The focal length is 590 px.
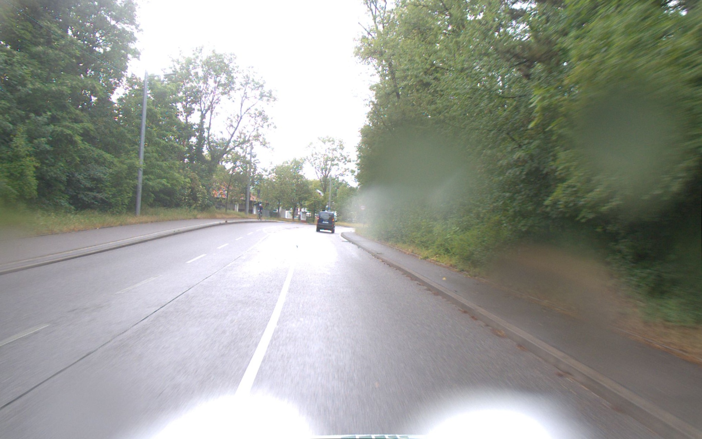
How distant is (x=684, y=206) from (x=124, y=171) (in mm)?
29745

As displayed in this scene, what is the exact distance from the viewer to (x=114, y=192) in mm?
32453

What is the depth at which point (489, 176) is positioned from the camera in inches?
538

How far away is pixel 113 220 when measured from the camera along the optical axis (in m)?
28.7

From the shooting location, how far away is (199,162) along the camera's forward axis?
179ft

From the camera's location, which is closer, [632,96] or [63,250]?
[632,96]

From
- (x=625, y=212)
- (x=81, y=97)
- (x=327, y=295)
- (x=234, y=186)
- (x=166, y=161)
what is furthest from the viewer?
(x=234, y=186)

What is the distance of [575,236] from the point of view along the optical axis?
1136cm

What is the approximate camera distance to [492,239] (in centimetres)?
1492

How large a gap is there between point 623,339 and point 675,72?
3.04 meters

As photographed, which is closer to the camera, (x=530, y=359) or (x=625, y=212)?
(x=530, y=359)

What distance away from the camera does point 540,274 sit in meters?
13.1

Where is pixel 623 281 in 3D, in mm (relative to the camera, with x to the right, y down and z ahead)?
(4268, 995, 9453)

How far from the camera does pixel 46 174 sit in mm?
25291

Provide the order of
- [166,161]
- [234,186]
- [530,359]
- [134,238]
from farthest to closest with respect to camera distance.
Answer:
1. [234,186]
2. [166,161]
3. [134,238]
4. [530,359]

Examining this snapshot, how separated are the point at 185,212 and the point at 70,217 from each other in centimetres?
2146

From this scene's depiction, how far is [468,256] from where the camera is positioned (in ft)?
52.5

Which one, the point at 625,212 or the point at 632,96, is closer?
the point at 632,96

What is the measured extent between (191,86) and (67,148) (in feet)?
103

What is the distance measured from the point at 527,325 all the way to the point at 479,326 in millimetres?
733

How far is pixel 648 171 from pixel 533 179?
195 inches

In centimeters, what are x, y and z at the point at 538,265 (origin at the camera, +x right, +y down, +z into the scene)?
(399, 103, 1296)

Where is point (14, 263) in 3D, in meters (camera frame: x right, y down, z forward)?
(-7.84, 1.05, 13.51)
